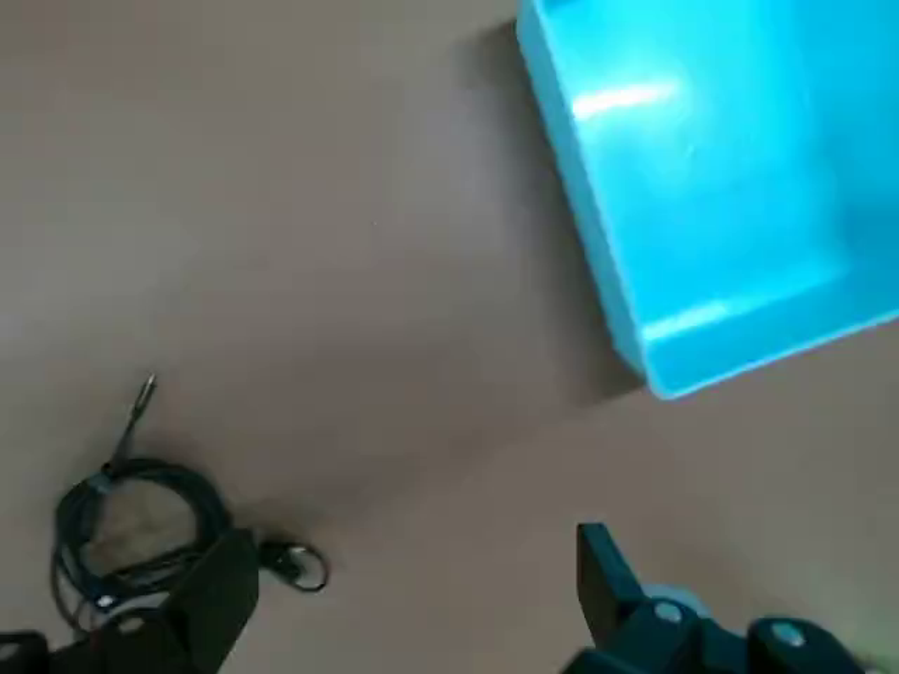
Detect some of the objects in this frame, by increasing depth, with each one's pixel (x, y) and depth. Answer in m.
1. blue plastic bin: [729, 169], 0.464 m
2. coiled black cable: [73, 586], 0.486 m

